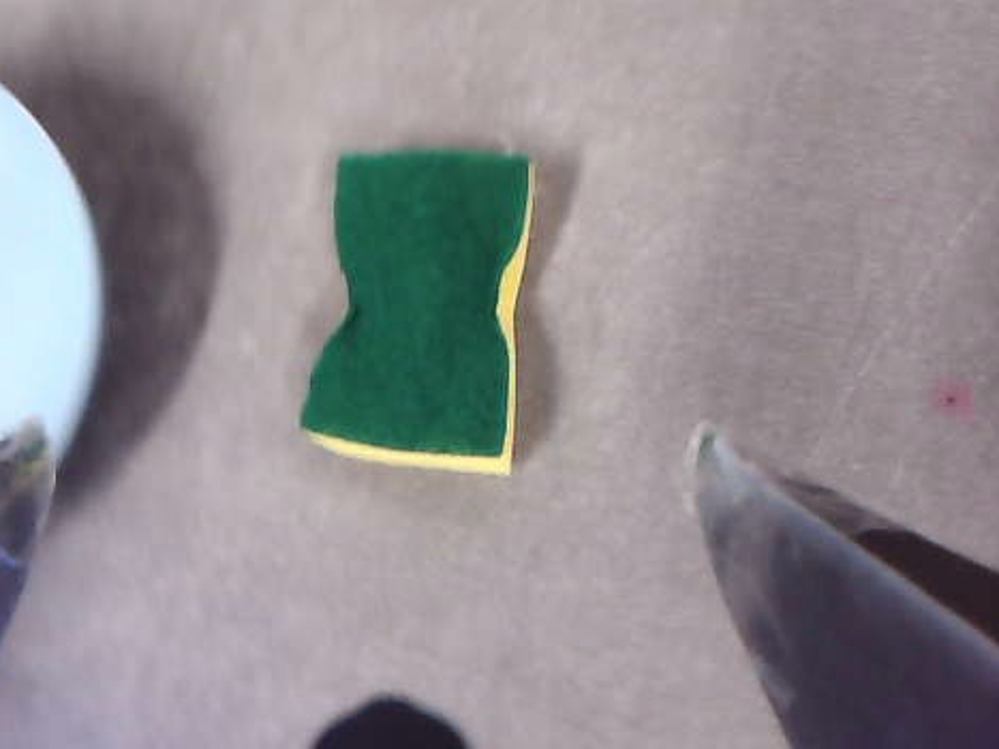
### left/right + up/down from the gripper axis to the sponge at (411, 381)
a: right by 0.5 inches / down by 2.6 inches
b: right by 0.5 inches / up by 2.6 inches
a

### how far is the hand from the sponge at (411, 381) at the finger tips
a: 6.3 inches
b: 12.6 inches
a

